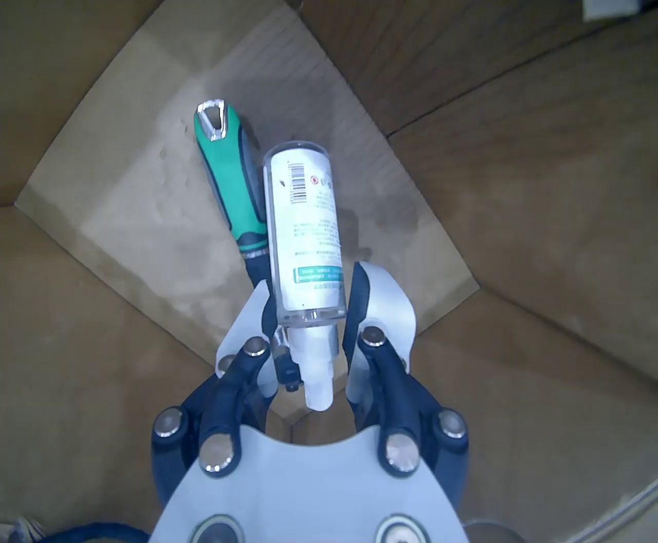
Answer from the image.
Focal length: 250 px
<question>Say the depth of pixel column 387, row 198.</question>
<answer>roughly 18.4 cm</answer>
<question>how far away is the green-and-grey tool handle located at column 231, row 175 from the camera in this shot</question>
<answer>roughly 14.4 cm</answer>
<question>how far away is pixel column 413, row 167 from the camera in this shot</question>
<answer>roughly 16.4 cm</answer>
